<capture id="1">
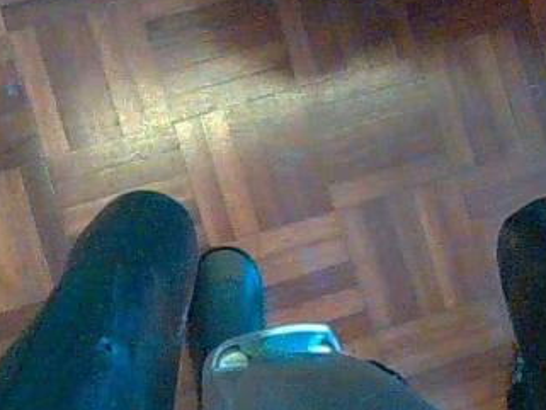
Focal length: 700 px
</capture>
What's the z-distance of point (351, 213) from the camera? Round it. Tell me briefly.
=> Roughly 26 inches from the viewpoint.
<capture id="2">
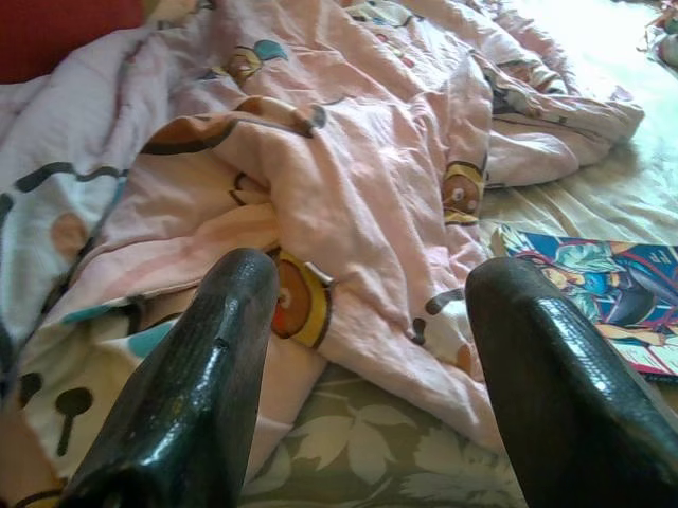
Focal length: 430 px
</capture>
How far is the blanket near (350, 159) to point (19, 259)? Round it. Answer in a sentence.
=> My estimate is 9 inches.
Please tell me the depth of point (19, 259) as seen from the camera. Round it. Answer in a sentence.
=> It's roughly 11 inches from the lens.
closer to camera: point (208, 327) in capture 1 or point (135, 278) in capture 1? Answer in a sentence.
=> Pretty sure it's point (135, 278) in capture 1.
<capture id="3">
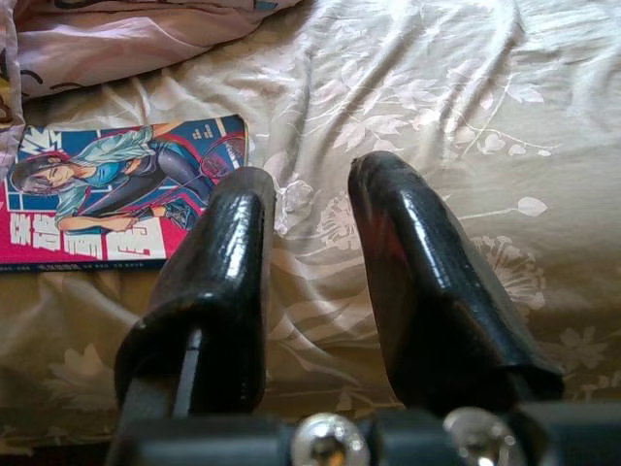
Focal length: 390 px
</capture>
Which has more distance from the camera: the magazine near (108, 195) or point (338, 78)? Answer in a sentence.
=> Point (338, 78) sits farther back.
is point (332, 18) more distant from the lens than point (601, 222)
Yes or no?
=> Yes.
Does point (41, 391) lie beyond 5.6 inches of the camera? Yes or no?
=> Yes.
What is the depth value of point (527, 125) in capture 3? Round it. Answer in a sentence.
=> It's about 15 inches away.
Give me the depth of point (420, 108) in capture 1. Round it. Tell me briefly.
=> Around 26 inches.
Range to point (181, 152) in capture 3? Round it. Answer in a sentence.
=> It's roughly 14 inches from the lens.
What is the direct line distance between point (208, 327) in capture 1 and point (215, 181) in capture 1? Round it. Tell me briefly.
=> approx 5 inches
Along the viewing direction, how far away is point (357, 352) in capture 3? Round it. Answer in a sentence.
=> Its depth is about 12 inches.
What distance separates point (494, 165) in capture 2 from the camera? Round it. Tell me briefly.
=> 18 inches, roughly.
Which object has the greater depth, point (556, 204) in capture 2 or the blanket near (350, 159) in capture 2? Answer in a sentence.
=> I think point (556, 204) in capture 2.
